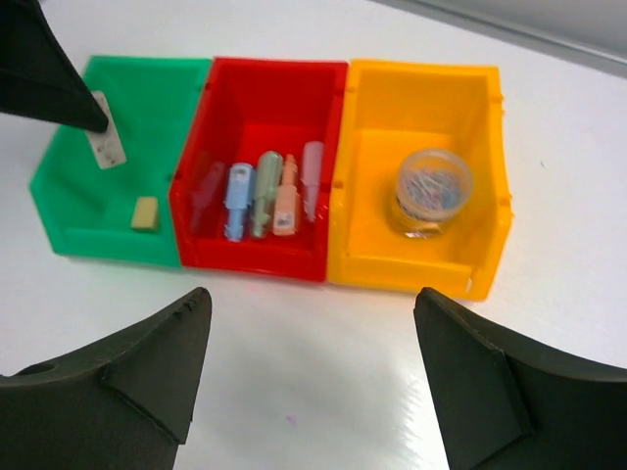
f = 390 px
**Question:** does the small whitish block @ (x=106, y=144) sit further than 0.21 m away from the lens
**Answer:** yes

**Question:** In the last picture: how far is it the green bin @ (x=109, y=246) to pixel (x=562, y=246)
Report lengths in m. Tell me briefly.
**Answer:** Roughly 0.377 m in a straight line.

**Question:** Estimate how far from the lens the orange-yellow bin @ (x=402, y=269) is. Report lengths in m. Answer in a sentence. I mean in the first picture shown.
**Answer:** It's 0.283 m away.

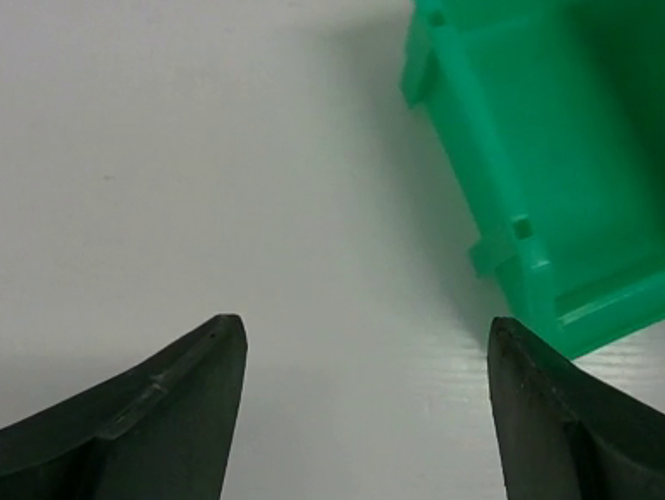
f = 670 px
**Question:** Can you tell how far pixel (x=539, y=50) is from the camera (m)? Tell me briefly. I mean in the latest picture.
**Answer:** 0.338 m or so.

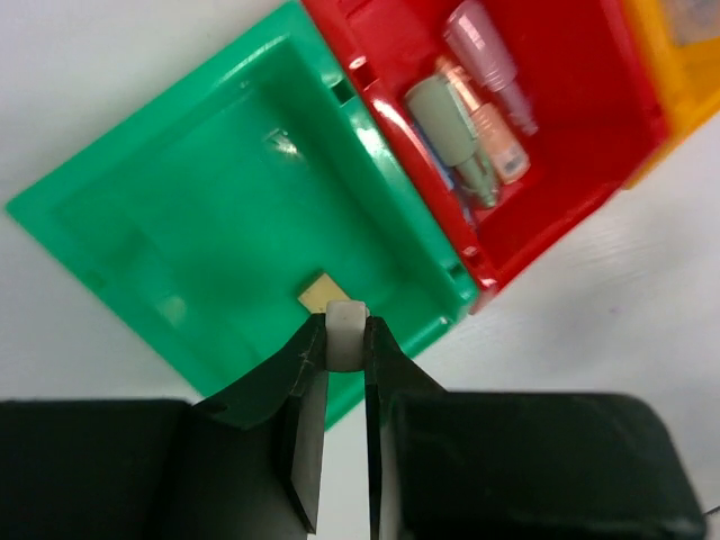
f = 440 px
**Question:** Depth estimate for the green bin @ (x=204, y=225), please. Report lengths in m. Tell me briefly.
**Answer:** 0.230 m from the camera.

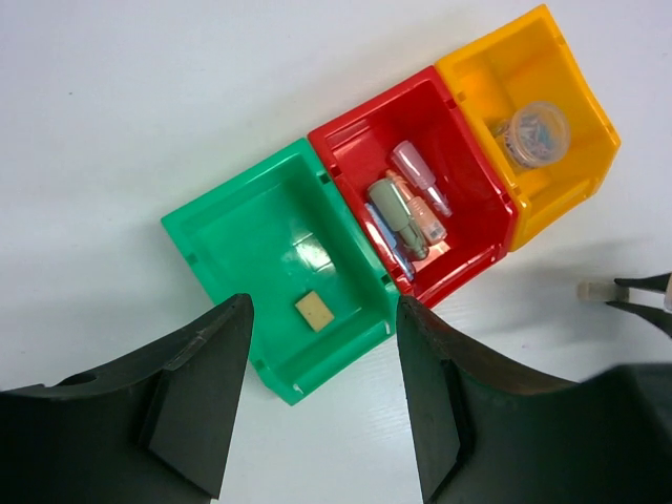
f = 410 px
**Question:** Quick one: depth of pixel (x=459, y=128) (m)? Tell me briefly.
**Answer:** 0.324 m or so.

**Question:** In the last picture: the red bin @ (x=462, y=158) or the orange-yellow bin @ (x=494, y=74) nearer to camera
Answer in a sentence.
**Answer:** The red bin is closest.

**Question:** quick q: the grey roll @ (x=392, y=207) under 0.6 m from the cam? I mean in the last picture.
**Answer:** yes

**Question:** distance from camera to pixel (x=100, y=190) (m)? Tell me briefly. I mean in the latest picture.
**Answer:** Around 0.343 m.

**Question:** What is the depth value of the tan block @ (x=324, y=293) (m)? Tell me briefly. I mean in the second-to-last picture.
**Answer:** About 0.247 m from the camera.

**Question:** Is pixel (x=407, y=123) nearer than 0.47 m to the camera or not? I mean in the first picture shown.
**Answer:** yes

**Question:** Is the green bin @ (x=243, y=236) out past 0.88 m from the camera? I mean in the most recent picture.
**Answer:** no

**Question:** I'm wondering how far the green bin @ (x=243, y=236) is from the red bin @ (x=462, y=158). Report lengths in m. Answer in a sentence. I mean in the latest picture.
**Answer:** It's about 0.200 m.

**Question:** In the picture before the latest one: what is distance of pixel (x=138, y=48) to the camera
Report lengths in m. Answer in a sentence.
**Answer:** I'd say 0.204 m.

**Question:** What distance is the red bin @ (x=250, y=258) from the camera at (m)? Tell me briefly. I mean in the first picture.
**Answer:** Depth: 0.297 m.

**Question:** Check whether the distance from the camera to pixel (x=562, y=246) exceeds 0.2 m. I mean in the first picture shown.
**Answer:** yes

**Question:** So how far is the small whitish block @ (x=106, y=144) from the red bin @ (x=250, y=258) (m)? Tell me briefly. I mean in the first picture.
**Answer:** About 0.138 m, straight-line.

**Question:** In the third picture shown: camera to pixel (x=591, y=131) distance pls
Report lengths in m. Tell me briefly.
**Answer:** 0.234 m, roughly.

